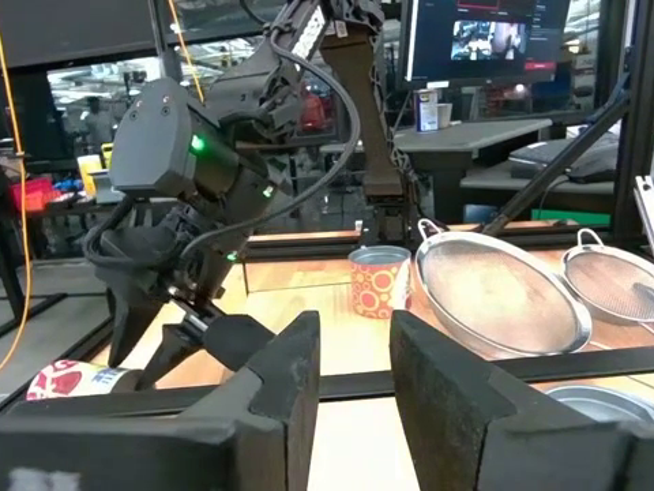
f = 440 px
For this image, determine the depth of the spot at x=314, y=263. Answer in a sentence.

The spot at x=314, y=263 lies at roughly 74.9 centimeters from the camera.

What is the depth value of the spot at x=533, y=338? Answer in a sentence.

From where the picture was taken, the spot at x=533, y=338 is about 46.1 centimeters away.

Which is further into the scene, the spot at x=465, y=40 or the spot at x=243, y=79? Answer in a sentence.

Of the spot at x=465, y=40 and the spot at x=243, y=79, the more distant from the viewpoint is the spot at x=465, y=40.

